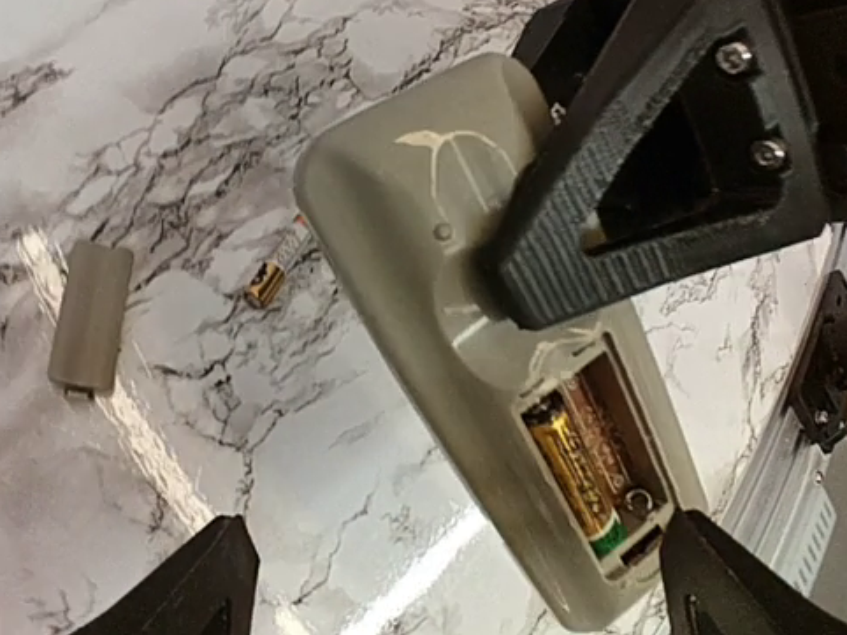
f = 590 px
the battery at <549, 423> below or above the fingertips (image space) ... above
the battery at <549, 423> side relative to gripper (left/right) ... right
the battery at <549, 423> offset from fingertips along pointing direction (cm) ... 2.1
